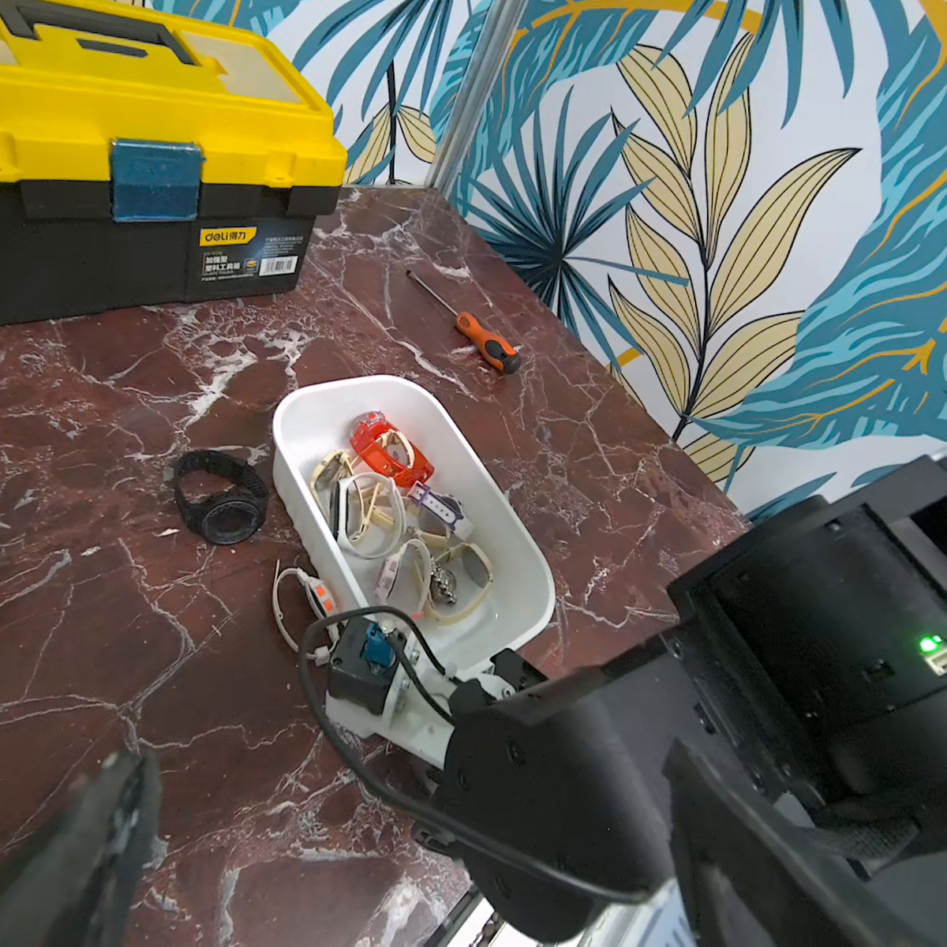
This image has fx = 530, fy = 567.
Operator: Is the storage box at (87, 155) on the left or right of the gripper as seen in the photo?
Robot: left
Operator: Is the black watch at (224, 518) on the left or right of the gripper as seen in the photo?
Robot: left
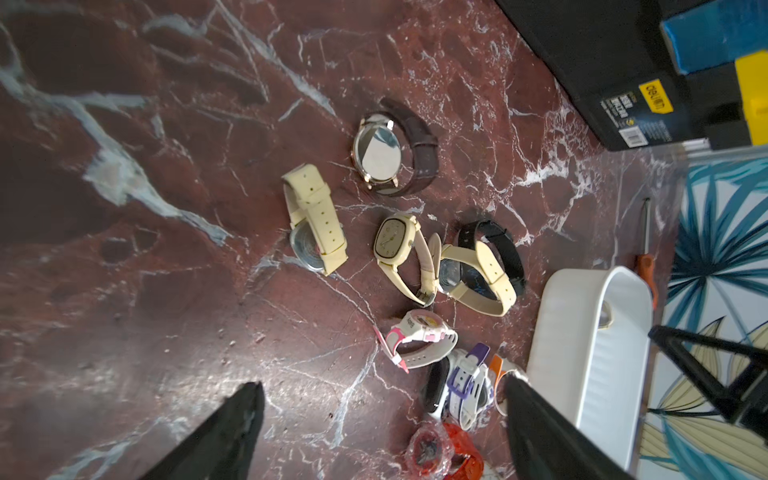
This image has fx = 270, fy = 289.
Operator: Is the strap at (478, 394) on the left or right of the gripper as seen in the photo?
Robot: right
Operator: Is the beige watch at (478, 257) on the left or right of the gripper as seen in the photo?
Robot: right
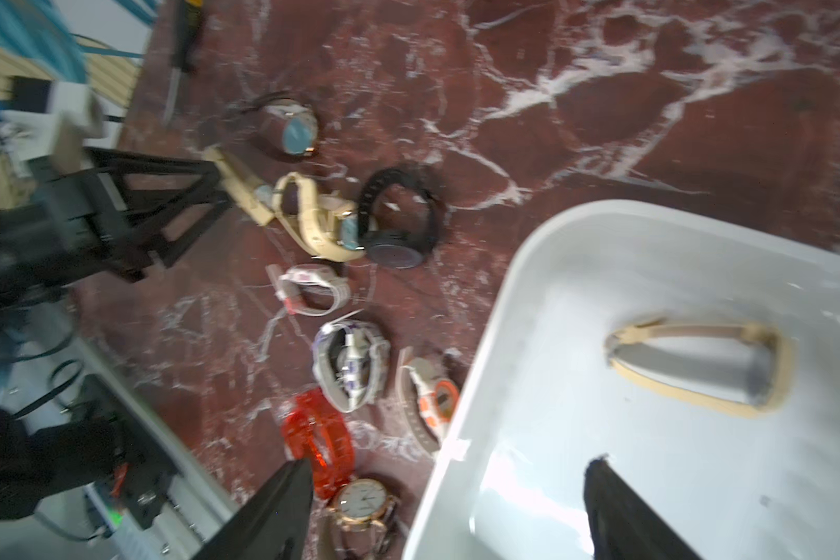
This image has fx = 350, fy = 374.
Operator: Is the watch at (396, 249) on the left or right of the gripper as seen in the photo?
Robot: left
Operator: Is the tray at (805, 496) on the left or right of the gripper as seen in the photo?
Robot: right
